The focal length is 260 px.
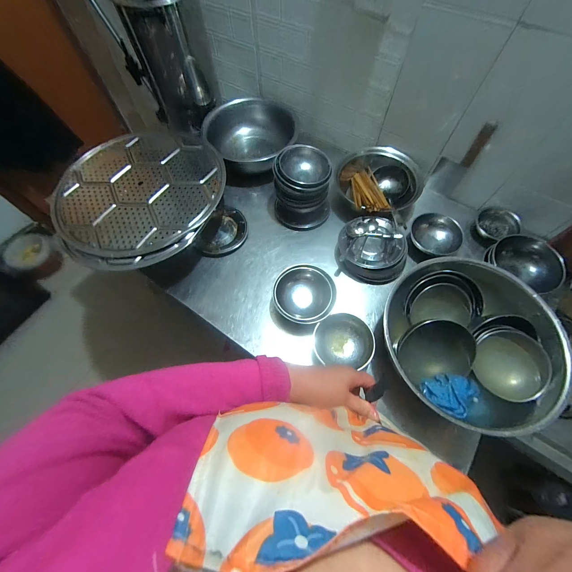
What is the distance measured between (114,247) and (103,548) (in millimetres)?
708

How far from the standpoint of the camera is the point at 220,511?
0.488 ft

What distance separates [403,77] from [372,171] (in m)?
0.25

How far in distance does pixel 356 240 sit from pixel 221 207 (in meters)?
0.46

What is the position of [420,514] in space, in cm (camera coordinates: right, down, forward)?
(7.0, 11.9, 13.5)

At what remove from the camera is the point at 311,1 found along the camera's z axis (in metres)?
0.68

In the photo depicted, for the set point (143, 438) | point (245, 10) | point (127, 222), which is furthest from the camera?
point (245, 10)

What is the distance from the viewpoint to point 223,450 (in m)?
0.19

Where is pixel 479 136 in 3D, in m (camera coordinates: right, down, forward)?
(0.523, -0.404, 0.697)

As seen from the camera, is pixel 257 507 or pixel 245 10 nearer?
pixel 257 507

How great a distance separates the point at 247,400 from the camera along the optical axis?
30.4 cm

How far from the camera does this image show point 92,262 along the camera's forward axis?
67.2 centimetres

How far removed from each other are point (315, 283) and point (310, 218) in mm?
280

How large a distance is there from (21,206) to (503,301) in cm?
237.6

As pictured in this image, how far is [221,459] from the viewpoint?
0.18 metres

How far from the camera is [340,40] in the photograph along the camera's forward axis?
71.6 centimetres

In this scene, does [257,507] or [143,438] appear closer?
[257,507]

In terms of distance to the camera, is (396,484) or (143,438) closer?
(396,484)

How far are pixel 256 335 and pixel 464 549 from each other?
0.60m

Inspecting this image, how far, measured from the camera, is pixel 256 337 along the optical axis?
2.311ft

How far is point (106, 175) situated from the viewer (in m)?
0.79

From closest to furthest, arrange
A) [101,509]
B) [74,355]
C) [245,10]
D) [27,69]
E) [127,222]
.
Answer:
[101,509], [127,222], [245,10], [27,69], [74,355]

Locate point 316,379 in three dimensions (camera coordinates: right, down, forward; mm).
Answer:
(42, 129, 356)
